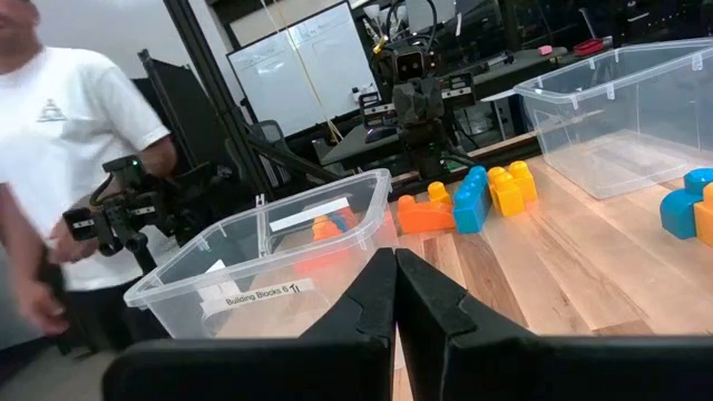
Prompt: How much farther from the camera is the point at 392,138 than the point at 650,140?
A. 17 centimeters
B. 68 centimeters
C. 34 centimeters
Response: B. 68 centimeters

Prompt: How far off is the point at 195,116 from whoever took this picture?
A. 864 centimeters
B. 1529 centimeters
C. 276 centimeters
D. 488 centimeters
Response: C. 276 centimeters

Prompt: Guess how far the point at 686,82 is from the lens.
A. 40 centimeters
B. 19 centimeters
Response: A. 40 centimeters

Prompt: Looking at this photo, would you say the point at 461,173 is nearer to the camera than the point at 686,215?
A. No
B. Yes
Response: A. No

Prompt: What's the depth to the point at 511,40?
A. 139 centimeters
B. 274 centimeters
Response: A. 139 centimeters

